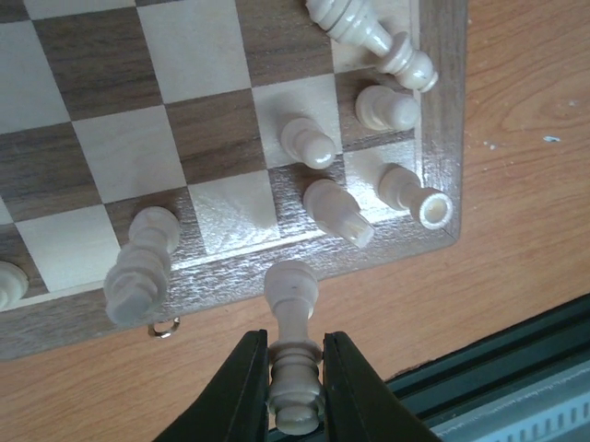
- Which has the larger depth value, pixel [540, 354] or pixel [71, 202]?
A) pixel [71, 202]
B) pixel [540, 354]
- B) pixel [540, 354]
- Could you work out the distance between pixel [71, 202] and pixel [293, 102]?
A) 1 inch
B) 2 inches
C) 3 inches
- C) 3 inches
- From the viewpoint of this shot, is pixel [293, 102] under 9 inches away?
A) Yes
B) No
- A) Yes
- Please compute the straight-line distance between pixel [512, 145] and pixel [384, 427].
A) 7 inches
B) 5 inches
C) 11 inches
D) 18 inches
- A) 7 inches
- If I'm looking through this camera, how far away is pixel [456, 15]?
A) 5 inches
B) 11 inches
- A) 5 inches
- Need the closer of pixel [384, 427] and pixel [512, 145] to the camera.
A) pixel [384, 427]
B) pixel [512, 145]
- A) pixel [384, 427]
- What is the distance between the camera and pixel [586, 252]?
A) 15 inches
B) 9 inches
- B) 9 inches
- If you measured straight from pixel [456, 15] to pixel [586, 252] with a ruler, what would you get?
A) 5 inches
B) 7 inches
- B) 7 inches
